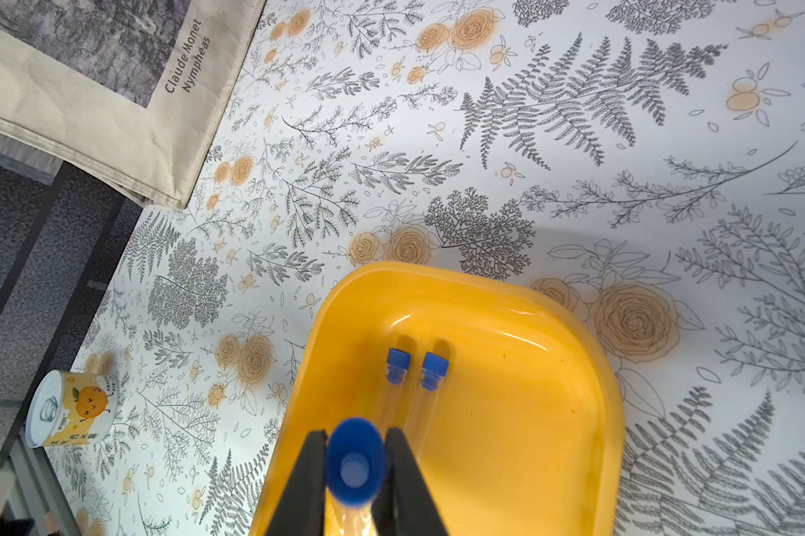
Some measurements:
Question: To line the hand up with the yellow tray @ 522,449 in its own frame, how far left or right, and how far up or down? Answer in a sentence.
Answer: Move the gripper 9.5 cm to the right and 10.5 cm down.

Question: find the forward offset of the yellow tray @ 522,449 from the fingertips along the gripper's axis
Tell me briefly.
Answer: Close to 7.7 cm.

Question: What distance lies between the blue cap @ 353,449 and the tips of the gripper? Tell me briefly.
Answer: Estimated at 0.9 cm.

